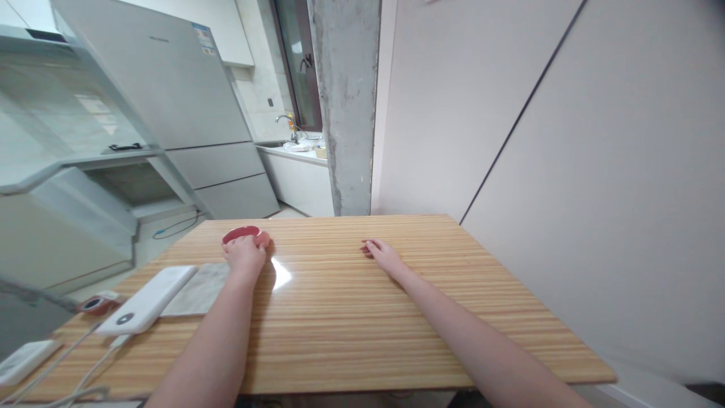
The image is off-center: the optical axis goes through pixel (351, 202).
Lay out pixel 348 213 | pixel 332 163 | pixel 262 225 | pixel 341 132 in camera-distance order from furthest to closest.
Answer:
pixel 348 213, pixel 332 163, pixel 341 132, pixel 262 225

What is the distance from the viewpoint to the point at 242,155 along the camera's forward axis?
1321 millimetres

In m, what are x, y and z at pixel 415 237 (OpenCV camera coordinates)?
(0.186, 0.137, 0.509)

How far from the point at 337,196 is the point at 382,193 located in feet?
0.887

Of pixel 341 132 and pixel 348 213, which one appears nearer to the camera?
pixel 341 132

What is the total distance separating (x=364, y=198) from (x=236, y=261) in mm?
566

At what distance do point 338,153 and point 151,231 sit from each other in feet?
7.585

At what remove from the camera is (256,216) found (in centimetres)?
162.3

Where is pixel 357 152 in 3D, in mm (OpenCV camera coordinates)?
(24, -255, 687)

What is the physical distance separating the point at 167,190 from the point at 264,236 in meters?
3.956

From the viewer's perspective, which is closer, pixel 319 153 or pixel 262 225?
pixel 262 225

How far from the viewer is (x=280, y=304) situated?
34.8 centimetres

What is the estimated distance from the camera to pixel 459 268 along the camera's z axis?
15.97 inches

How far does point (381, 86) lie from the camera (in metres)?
0.549

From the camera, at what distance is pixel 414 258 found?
439mm

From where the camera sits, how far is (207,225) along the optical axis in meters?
0.607

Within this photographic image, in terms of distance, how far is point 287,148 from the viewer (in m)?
1.256

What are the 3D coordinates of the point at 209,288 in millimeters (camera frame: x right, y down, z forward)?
(-302, 244, 371)

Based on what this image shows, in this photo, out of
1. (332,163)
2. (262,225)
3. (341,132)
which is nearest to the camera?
(262,225)

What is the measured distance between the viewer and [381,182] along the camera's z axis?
30.70 inches

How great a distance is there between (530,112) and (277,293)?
2.486 ft

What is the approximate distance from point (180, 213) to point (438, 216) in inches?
100.56
